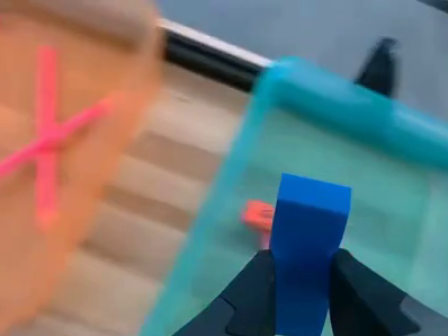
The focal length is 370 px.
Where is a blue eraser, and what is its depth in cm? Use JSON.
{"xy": [305, 248], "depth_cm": 10.0}
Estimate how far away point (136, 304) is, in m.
0.273
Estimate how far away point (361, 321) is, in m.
0.073
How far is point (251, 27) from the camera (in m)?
1.417
